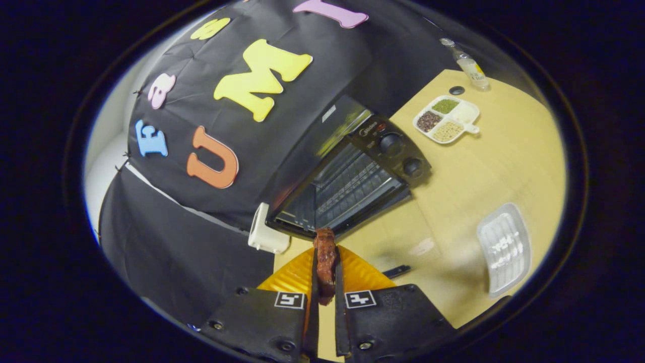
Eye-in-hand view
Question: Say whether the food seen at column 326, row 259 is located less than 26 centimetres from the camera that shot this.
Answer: Yes

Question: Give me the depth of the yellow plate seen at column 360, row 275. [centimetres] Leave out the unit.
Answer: 9.1

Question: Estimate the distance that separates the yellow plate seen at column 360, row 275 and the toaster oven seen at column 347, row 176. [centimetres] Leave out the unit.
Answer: 37.1

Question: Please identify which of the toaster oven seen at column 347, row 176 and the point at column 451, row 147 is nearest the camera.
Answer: point at column 451, row 147

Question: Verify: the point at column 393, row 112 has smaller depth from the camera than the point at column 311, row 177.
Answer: No

